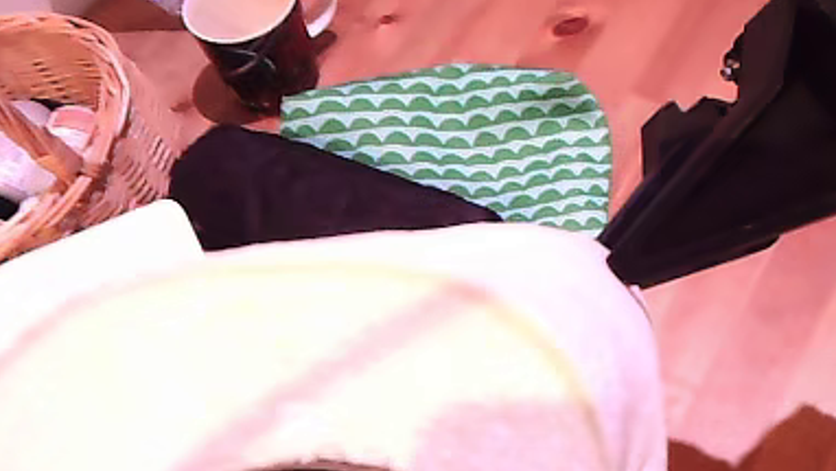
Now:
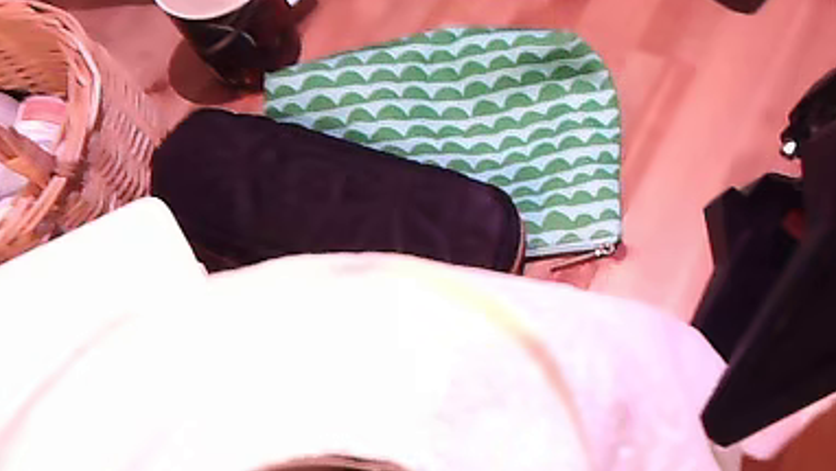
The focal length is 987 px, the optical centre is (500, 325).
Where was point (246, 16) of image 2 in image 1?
[268, 44]
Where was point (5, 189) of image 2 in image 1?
[32, 189]
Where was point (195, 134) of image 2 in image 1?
[213, 147]
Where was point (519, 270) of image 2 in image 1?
hidden
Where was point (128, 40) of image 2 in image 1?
[157, 61]
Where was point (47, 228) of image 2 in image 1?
[69, 224]
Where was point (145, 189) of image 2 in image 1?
[163, 194]
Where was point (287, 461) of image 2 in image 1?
moved
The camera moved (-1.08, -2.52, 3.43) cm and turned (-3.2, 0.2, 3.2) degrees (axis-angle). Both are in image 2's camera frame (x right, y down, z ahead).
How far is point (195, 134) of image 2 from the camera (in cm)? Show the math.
Same point in image 1: (213, 147)
Lens distortion: small
Without the rotation = (213, 147) rotated by (3.2, -0.2, -3.2) degrees = (195, 106)
Shift in y = 106 - 134 = -28 px
Pixels from centre = 106 - 325 = -219 px
Depth = (focal length · move down - pixels from centre · move ahead) / shift = (987 · (-2.52) - (-219) · 3.43) / (-28) = (-2487.24 - (-751.17)) / (-28) = -1736.07 / (-28) = 62.0 cm
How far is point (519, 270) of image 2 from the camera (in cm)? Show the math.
Same point in image 1: hidden, so can't triangulate
Depth by eye ≈ 58.5 cm
